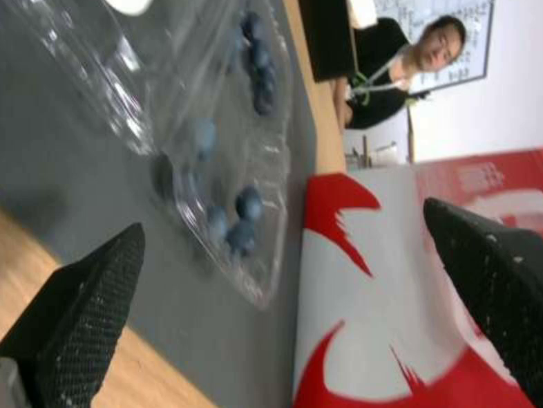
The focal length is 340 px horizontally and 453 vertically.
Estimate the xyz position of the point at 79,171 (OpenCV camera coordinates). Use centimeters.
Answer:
(-7.5, -1.0, 12.7)

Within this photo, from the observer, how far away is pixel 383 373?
316mm

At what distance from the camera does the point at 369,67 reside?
198.2 centimetres

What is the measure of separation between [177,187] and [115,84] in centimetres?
5.4

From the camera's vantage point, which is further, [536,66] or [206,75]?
[536,66]

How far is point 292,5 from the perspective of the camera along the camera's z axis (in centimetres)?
51.2

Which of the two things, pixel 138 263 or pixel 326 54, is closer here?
pixel 138 263

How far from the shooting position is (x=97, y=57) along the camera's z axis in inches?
5.45

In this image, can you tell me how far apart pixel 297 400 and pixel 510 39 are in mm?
3110

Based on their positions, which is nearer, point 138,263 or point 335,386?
point 138,263

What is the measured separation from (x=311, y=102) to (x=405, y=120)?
2.75 metres

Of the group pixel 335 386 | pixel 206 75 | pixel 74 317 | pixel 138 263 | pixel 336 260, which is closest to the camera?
pixel 74 317

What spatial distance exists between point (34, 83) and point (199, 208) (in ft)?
0.34

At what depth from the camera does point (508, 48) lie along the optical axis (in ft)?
8.74

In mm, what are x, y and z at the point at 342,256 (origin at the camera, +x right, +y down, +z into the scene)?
(80, 44, 388)

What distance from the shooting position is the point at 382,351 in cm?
32.5

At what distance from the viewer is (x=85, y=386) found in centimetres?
7.8

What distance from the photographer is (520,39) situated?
262.3cm

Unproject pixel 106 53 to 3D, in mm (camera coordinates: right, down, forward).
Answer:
(-73, -50, 144)

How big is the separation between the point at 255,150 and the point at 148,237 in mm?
151

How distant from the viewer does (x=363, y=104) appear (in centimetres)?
209.0

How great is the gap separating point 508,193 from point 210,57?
0.30 meters

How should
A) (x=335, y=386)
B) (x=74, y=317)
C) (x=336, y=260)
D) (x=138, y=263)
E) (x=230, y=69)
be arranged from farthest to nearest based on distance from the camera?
(x=336, y=260) → (x=335, y=386) → (x=230, y=69) → (x=138, y=263) → (x=74, y=317)
